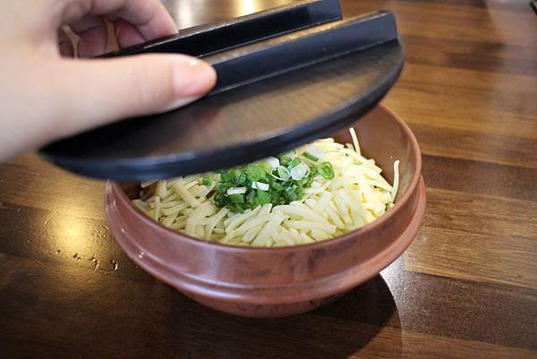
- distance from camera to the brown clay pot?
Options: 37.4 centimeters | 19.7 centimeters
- 37.4 centimeters
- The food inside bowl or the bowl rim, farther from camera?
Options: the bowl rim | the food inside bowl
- the food inside bowl
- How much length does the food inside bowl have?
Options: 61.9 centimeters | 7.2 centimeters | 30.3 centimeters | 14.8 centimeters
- 14.8 centimeters
